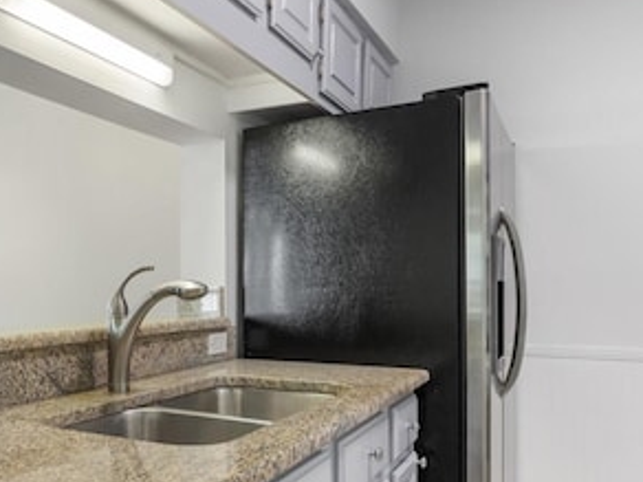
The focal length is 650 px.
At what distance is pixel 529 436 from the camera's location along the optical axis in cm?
284

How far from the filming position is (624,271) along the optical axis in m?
2.78

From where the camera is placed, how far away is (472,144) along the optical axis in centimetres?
209

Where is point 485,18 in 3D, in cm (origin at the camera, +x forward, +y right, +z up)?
(304, 66, 94)

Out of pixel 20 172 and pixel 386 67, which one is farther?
pixel 20 172

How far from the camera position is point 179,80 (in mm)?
2049

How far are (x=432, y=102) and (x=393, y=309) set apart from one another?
65cm

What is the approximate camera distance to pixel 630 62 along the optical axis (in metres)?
2.86

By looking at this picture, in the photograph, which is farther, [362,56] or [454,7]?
[454,7]

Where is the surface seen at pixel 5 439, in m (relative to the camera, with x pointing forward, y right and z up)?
(1.05, -0.56, -0.35)

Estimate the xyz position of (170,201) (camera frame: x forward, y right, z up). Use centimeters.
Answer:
(345, -83, 21)

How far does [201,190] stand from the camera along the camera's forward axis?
2445 mm

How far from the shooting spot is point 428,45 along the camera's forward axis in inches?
123

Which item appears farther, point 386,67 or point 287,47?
point 386,67

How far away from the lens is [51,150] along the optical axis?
3.89 m

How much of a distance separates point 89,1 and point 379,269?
3.92 ft

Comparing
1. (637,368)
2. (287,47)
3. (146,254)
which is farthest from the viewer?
(146,254)

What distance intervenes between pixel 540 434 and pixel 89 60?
7.50ft

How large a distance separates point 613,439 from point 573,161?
43.4 inches

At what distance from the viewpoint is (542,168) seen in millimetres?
2902

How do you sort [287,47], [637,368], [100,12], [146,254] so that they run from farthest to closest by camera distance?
[146,254]
[637,368]
[287,47]
[100,12]

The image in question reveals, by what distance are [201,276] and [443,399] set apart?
95 centimetres

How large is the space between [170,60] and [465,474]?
1.50 meters
